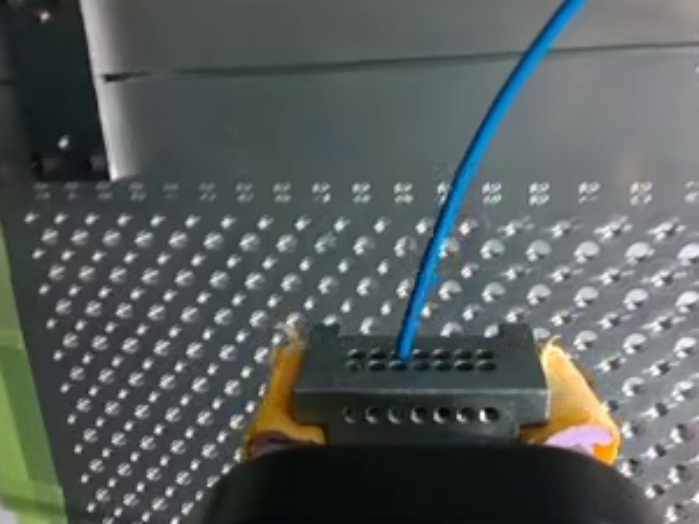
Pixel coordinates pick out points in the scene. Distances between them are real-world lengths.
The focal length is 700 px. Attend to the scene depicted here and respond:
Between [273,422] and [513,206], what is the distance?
197mm

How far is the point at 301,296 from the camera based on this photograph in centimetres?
34.4

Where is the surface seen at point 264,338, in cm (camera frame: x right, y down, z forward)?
(-4.3, 3.9, 35.9)

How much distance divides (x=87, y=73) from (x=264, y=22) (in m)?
0.096

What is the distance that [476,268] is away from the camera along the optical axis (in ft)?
1.010

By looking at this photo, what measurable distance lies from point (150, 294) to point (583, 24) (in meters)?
0.249

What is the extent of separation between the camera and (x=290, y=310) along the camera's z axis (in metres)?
0.349

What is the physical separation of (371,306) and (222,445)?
0.126 metres

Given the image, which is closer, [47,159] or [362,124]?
[362,124]

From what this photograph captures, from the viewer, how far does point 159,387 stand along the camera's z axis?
394 mm

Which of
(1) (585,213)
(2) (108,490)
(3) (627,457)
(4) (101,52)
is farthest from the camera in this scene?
(2) (108,490)

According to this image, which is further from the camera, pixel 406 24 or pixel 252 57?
pixel 252 57

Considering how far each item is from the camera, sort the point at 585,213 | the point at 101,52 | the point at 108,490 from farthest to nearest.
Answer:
the point at 108,490 > the point at 101,52 > the point at 585,213

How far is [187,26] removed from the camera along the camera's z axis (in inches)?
12.87

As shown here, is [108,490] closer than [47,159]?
No

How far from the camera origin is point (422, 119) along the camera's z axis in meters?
0.297

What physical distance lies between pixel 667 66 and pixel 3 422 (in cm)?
41.8

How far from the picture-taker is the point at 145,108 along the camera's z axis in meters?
0.347

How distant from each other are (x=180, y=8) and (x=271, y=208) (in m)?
0.097

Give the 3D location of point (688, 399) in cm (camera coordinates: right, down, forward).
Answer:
(14.4, 5.8, 28.7)

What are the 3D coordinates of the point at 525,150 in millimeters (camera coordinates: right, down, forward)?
(72, -46, 284)

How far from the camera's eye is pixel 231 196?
0.343 meters

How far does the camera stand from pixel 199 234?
356 millimetres
